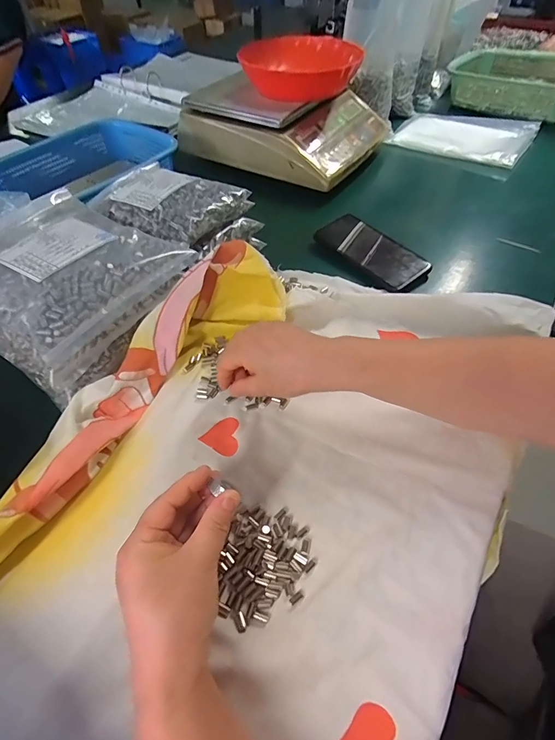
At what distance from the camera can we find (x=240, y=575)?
0.298m

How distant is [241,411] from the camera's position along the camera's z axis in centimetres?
39.5

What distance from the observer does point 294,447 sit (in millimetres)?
364

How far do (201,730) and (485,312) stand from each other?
1.451 feet

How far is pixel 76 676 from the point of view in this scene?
26.1cm

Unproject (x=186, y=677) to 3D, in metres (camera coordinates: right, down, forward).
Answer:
(-0.049, 0.163, 0.206)

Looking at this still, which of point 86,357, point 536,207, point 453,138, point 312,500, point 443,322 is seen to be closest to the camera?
point 312,500

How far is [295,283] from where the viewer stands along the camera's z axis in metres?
0.525

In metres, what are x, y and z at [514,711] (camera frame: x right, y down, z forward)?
(0.242, 0.348, 0.395)

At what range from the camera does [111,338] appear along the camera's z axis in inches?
15.45

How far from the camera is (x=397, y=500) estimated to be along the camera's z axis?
13.01 inches

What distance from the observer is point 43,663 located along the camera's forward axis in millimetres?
264

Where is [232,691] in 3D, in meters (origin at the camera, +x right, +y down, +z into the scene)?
(-0.029, 0.209, 0.251)

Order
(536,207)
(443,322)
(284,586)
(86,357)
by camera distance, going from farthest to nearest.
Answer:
(536,207) → (443,322) → (86,357) → (284,586)

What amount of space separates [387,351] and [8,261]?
362 millimetres

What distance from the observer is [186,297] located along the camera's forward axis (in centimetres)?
41.2

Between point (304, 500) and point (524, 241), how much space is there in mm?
511

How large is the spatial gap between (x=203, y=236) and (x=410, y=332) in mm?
281

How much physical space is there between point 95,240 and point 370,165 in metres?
0.605

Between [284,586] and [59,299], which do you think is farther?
[59,299]

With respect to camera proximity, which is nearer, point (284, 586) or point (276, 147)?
point (284, 586)

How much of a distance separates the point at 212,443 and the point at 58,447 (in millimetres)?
137

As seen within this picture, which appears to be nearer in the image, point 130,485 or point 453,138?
point 130,485
